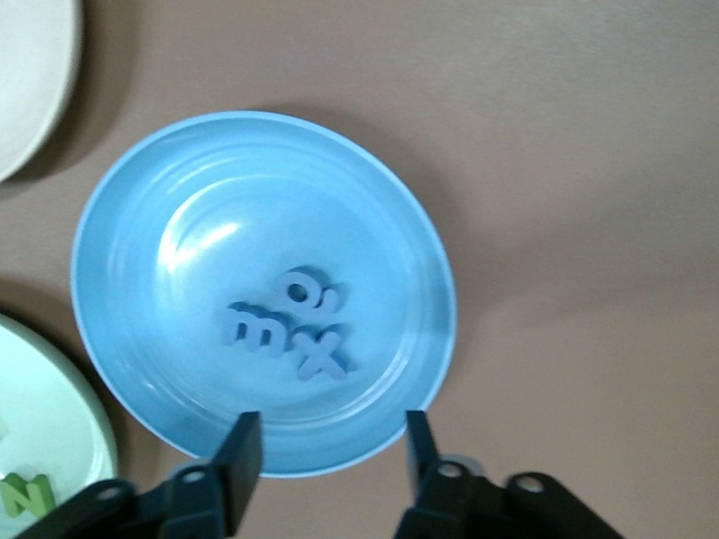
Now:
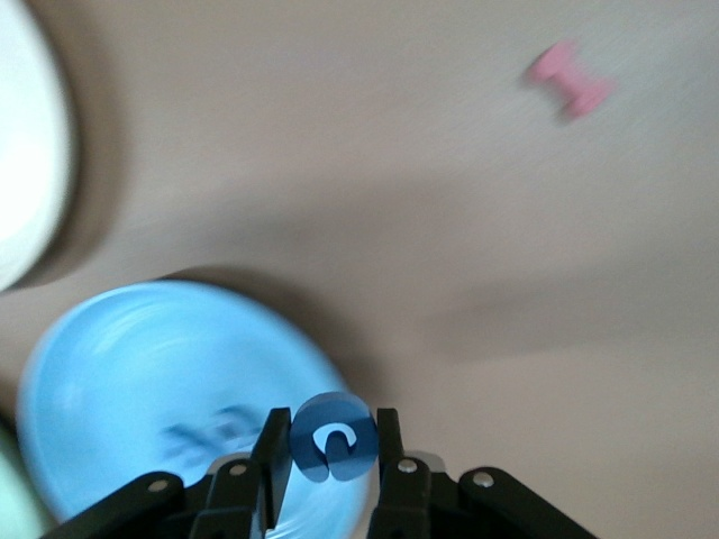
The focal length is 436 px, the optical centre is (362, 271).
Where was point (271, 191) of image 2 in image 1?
out of view
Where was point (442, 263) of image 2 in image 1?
[556, 23]
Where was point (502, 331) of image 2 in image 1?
[633, 94]
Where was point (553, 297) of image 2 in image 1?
[692, 35]
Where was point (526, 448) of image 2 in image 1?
[671, 233]
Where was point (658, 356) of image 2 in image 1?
out of view
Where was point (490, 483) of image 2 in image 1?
on the gripper
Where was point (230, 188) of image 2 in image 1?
out of view
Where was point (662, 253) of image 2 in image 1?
out of view
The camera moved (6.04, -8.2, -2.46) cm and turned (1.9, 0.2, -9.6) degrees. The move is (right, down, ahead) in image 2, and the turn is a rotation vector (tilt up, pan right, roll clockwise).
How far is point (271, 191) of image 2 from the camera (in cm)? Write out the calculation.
Match in image 1: out of view, so can't triangulate
Depth ≈ 21.8 cm
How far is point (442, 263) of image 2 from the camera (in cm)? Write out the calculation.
Match in image 1: (556, 23)
Lens distortion: small
With the camera's turn undone = (556, 23) rotated by (-1.9, -0.2, 9.6) degrees = (588, 77)
Shift in y = 77 − 263 = -186 px
Pixels from centre = 77 − 271 = -194 px
Depth = (focal length × move down − pixels from centre × move ahead) ÷ shift = (436 × (-8.2) − (-194) × (-2.46)) ÷ (-186) = (-3575.2 − 477.24) ÷ (-186) = -4052.44 ÷ (-186) = 21.8 cm
